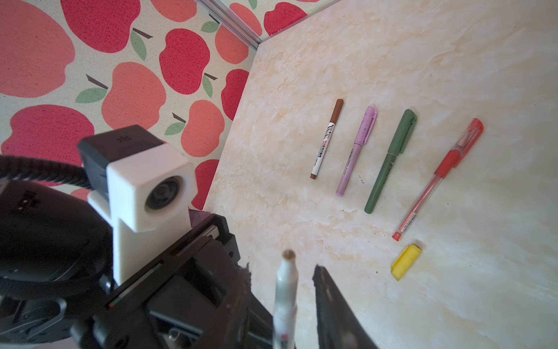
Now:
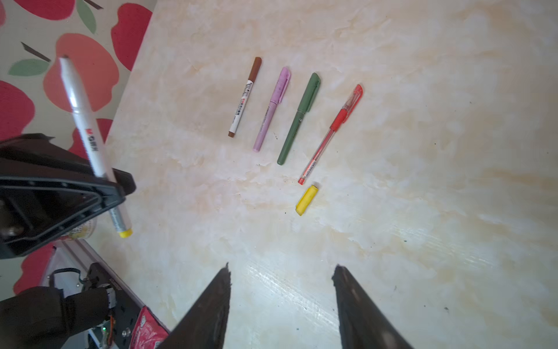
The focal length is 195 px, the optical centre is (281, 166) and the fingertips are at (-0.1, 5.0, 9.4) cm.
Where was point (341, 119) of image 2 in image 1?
[450, 163]
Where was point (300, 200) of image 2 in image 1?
[397, 261]
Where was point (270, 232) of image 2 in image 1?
[358, 291]
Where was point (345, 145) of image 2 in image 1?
[460, 196]
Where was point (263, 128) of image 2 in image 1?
[347, 171]
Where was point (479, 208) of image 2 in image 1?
out of view
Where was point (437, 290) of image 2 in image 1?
out of view
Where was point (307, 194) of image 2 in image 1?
[406, 254]
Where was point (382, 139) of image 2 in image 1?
[524, 189]
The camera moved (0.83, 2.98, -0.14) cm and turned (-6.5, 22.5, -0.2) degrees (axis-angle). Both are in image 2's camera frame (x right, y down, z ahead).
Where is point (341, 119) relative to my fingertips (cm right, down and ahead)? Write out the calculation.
In image 1: (450, 163)
Lens distortion: small, but non-square pixels can throw off triangulation
Depth by eye ≈ 26.8 cm
Right of the camera ≈ 8.1 cm
Down from the camera ≈ -5.9 cm
From the fingertips = (right, down, depth) - fingertips = (8.1, -5.9, 26.8) - (-0.1, 5.0, 9.4) = (8.2, -10.9, 17.4) cm
Between the fingers? no
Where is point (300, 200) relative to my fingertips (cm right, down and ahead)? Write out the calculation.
In image 1: (397, 261)
Lens distortion: small, but non-square pixels can throw off triangulation
Depth by eye ≈ 26.9 cm
Right of the camera ≈ 2.6 cm
Down from the camera ≈ 4.5 cm
From the fingertips = (right, down, depth) - fingertips = (2.6, 4.5, 26.9) - (-0.1, 5.0, 9.4) = (2.7, -0.5, 17.5) cm
Between the fingers? no
